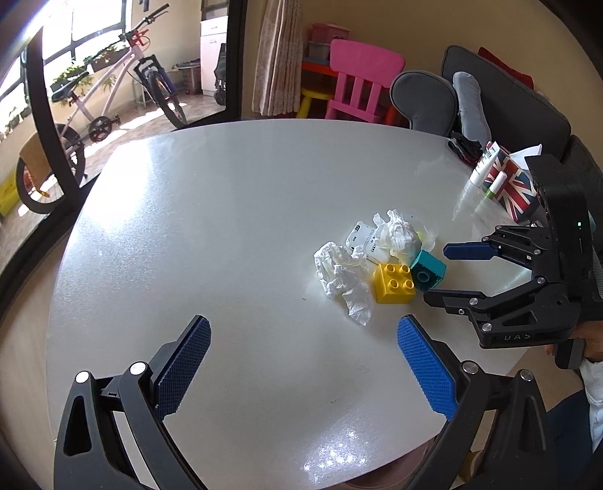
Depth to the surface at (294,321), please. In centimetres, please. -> 18.1
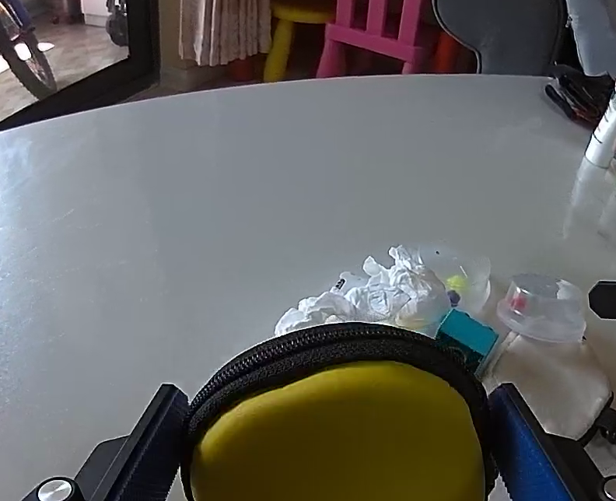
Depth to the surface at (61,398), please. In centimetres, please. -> 23.5
